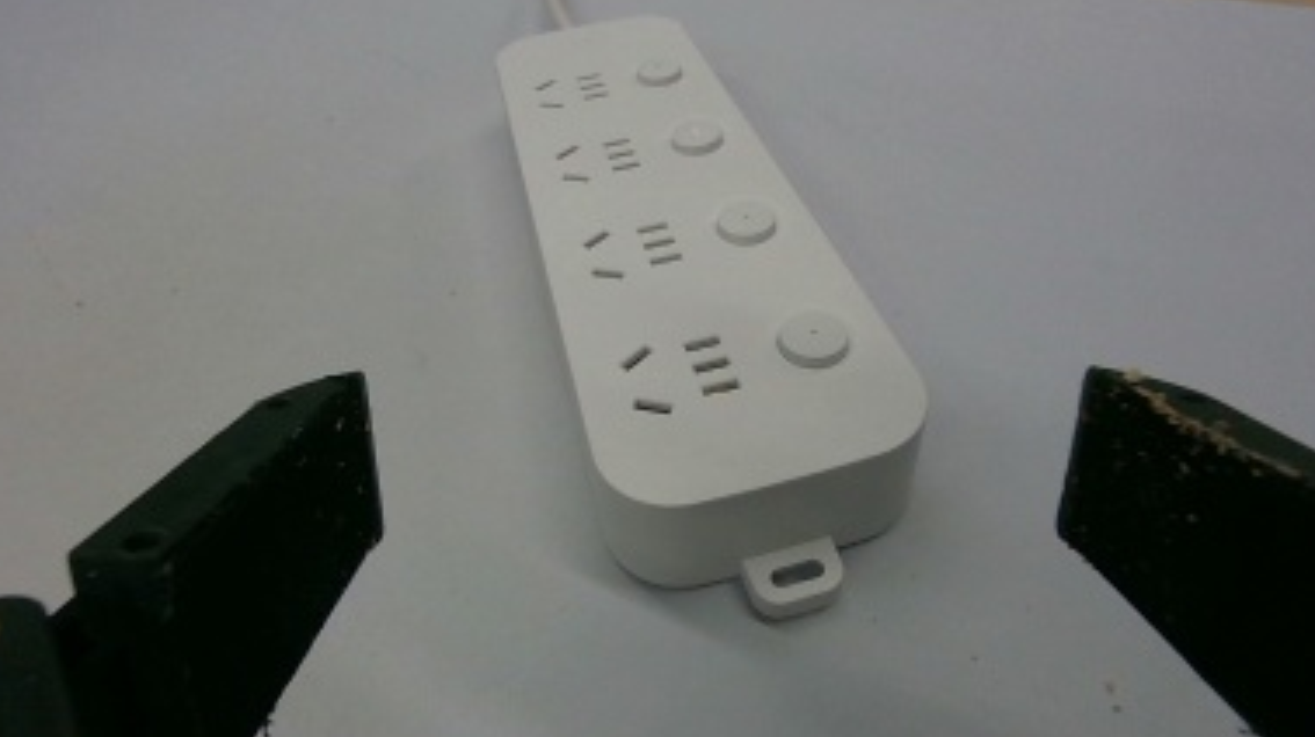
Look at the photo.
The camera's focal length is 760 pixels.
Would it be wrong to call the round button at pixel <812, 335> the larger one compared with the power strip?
Yes.
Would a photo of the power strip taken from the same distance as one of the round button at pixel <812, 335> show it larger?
Yes.
